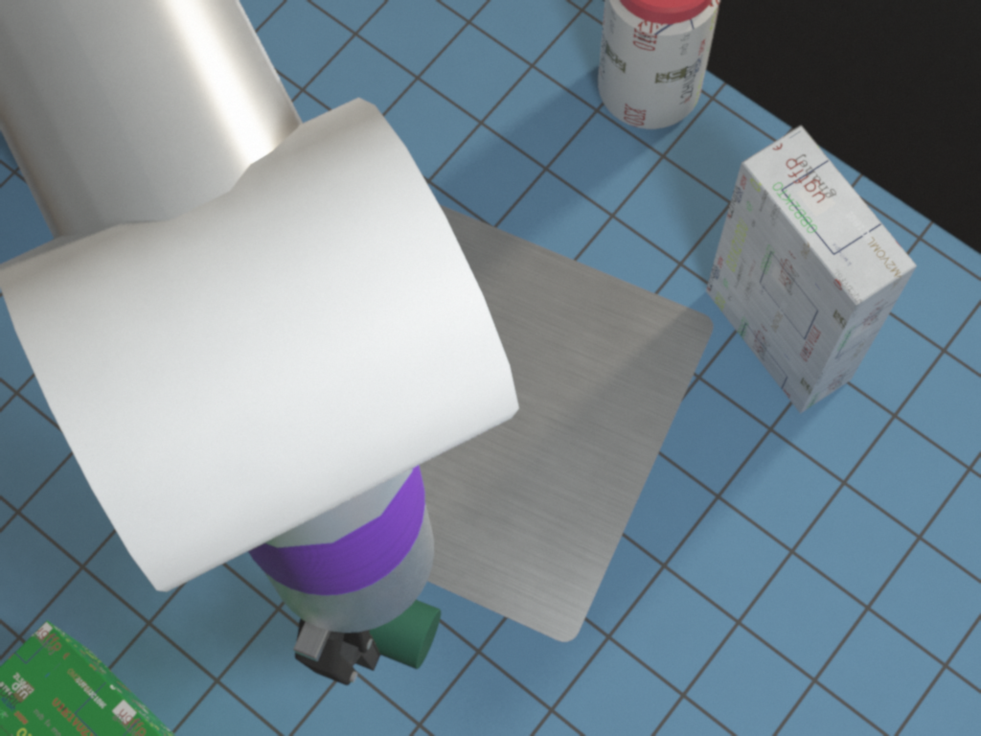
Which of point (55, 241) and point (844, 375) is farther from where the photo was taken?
point (844, 375)

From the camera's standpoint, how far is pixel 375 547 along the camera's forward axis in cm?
52.4

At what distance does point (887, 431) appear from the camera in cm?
90.4

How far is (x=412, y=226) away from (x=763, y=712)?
1.751 feet

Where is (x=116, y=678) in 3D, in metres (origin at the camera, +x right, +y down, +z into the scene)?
(-0.197, 0.163, 0.853)

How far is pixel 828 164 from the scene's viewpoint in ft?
2.558

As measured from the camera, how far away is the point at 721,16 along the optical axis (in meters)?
1.464

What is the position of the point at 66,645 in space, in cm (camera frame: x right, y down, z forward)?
(-20.5, 13.4, 78.6)

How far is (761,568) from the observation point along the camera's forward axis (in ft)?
2.886

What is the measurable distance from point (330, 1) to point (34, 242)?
0.768 feet

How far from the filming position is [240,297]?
388 millimetres

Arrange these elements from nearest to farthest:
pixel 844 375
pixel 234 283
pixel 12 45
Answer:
pixel 234 283
pixel 12 45
pixel 844 375

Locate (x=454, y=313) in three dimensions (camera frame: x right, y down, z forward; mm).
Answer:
(-9, -13, 396)

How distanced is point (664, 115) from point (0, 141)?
39.8cm

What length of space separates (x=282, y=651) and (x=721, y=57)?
2.796ft

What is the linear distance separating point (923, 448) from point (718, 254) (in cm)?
15.9

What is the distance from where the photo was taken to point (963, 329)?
924 millimetres

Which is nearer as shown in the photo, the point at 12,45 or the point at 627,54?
the point at 12,45

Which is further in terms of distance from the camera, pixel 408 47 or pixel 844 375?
pixel 408 47

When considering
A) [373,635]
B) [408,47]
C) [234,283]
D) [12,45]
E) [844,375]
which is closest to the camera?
[234,283]

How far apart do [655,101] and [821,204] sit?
18.8cm

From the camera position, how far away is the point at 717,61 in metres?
1.532

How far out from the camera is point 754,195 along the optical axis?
0.790 metres
